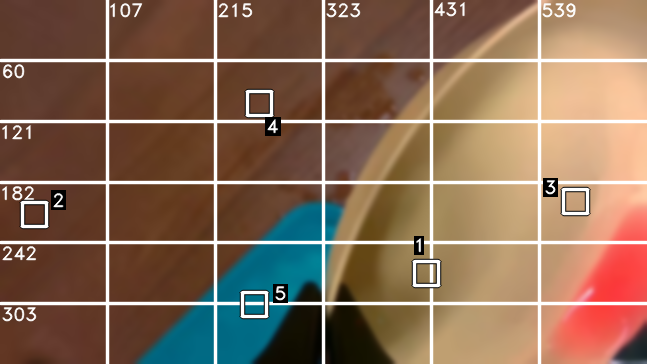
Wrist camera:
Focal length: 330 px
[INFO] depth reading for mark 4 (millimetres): 343
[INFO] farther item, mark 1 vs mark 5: mark 5
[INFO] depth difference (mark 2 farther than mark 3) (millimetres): 348
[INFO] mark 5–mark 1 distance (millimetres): 249
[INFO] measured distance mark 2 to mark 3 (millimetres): 609
